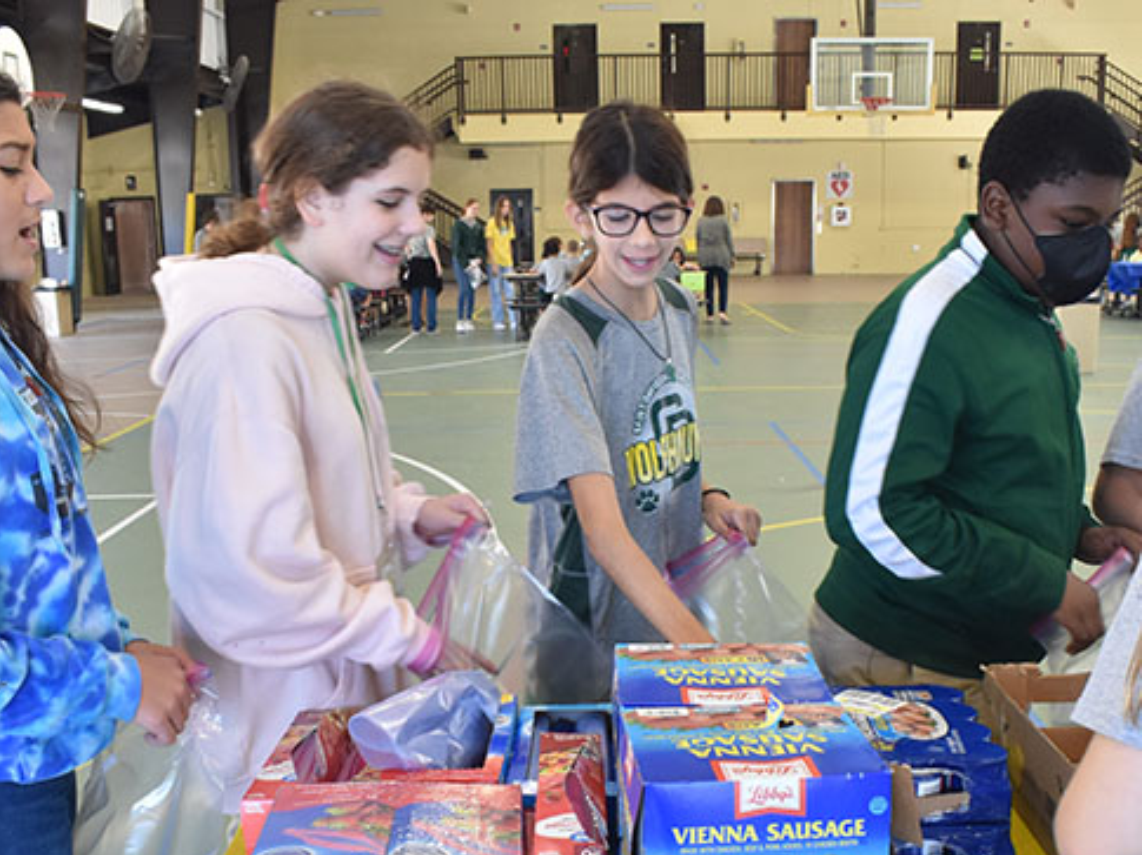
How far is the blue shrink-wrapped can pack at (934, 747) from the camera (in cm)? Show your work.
Opposite edges: (836, 694), (1008, 820)
True size ≈ 24.8 cm
Size in the image = √((1008 − 836)² + (820 − 694)²) = 213 px
Focal length ≈ 1210 px
Distance = focal length × true size / size in the image = 1210 × 24.8 / 213 = 140.9 cm
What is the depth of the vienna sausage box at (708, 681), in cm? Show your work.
Opposite edges: (611, 679), (818, 669)
True size ≈ 22.3 cm
Size in the image = √((818 − 611)² + (679 − 669)²) = 207 px
Distance = focal length × true size / size in the image = 1210 × 22.3 / 207 = 130.4 cm
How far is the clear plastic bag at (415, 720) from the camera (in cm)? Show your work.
Opposite edges: (348, 723), (496, 719)
True size ≈ 18.1 cm
Size in the image = √((496 − 348)² + (723 − 719)²) = 148 px
Distance = focal length × true size / size in the image = 1210 × 18.1 / 148 = 148.0 cm
